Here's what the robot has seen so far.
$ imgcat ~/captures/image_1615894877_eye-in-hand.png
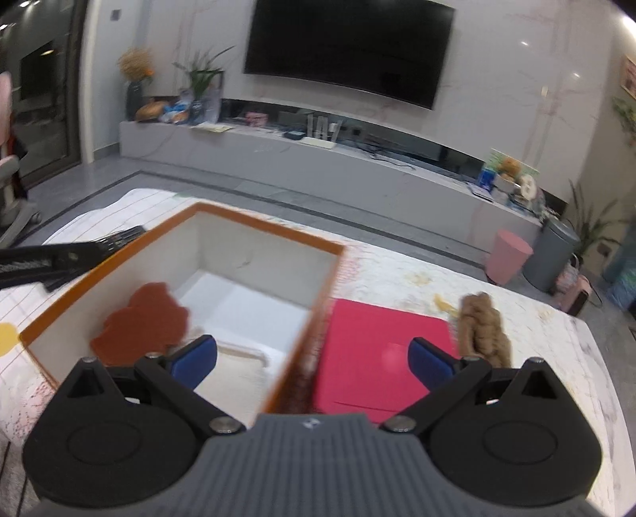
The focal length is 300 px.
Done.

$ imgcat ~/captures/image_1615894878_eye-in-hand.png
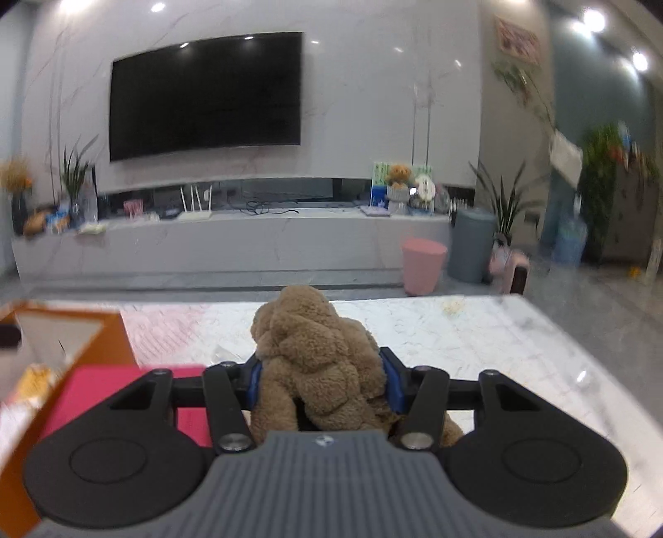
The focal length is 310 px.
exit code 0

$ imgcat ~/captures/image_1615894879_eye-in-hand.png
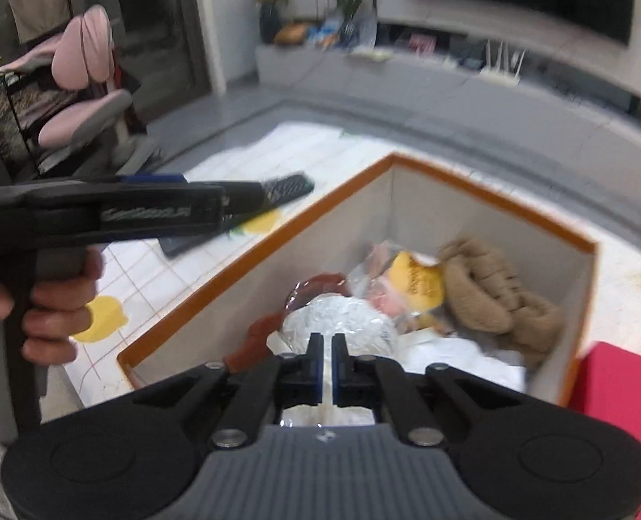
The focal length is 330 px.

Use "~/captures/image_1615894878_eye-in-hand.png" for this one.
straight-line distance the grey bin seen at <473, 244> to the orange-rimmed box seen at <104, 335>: 164.2 centimeters
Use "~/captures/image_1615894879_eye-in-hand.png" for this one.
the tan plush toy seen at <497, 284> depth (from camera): 22.6 centimeters
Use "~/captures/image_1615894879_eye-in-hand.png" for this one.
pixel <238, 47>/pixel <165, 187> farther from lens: pixel <238, 47>
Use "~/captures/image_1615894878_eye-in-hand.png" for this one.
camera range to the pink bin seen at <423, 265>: 137.6 centimeters
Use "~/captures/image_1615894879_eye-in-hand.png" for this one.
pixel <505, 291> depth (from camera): 22.5 centimeters
